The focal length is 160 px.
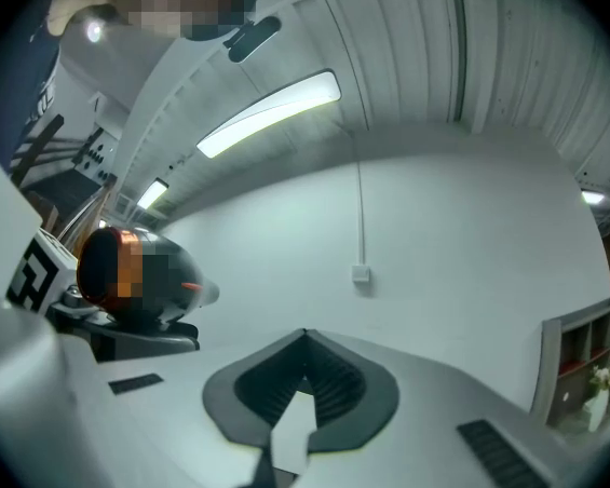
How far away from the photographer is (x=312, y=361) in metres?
0.092

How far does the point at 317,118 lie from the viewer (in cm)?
119.6

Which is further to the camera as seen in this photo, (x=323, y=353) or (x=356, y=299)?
(x=356, y=299)

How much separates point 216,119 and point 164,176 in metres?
1.493

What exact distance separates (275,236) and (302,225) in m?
0.223

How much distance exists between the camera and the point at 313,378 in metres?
0.088

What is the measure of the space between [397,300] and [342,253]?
1.249 feet

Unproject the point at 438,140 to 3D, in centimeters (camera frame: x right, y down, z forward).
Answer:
(97.6, -76.6, 87.6)

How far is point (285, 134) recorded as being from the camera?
1.376 m

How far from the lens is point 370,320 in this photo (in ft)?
2.308

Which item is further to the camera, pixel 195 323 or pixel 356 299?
pixel 195 323

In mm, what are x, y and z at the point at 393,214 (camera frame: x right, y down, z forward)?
(501, -171, 849)

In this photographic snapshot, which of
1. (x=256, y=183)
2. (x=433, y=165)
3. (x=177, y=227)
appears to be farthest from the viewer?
(x=177, y=227)

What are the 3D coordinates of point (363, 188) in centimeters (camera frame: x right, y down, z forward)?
(37.9, -36.5, 100.1)

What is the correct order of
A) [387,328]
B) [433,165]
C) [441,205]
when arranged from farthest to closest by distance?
[433,165] > [441,205] > [387,328]

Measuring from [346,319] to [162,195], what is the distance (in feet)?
11.652

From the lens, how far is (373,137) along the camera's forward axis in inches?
44.98

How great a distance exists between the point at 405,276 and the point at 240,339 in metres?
1.092

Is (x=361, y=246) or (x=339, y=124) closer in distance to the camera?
(x=361, y=246)

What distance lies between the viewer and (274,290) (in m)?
1.003

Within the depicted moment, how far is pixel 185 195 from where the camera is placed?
95.31 inches

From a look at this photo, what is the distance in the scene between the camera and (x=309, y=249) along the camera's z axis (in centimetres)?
100.4

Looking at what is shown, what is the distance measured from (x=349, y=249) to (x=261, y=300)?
64.5 centimetres
